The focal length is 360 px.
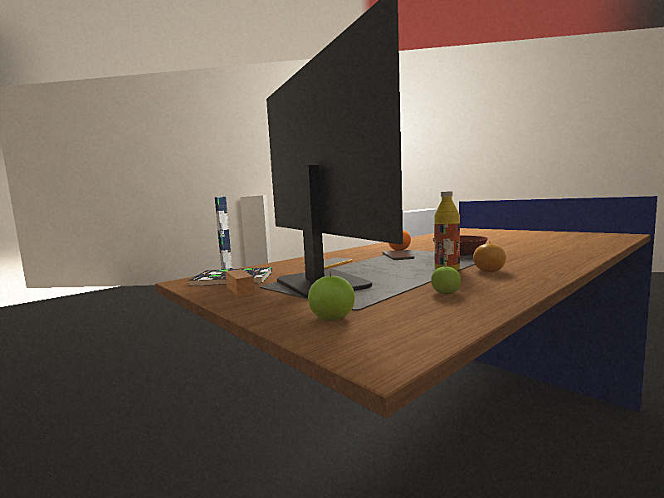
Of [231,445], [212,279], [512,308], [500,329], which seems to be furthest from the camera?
[231,445]

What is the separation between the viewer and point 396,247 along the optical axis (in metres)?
1.31

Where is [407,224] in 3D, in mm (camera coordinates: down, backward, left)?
(-176, -2579, -546)

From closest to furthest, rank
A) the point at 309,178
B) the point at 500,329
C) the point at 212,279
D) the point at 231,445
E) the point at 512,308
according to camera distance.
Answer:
the point at 500,329 < the point at 512,308 < the point at 309,178 < the point at 212,279 < the point at 231,445

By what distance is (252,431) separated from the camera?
154.9cm

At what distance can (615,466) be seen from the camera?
4.131ft

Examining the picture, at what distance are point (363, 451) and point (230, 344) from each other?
1394 mm

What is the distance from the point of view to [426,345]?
498 millimetres

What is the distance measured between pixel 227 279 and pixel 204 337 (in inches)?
78.66

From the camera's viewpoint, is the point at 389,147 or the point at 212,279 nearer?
the point at 389,147

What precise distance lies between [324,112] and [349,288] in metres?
0.39

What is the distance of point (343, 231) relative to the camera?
2.447 feet

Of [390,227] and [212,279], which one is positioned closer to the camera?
[390,227]

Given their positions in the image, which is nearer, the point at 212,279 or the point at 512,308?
the point at 512,308

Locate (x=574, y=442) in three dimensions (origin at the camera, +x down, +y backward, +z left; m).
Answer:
(0.747, -1.383, -0.935)

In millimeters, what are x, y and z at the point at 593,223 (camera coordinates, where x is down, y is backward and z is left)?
(-111, -1580, -1153)

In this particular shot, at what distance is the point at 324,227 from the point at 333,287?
0.26 metres

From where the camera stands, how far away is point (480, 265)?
2.991 ft

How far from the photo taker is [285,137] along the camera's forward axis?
3.185 feet

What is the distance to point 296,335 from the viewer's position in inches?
21.94

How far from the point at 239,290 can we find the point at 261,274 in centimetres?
15.9

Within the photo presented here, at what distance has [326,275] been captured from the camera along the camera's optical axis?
92.3 cm

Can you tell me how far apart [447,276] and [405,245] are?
1.923ft
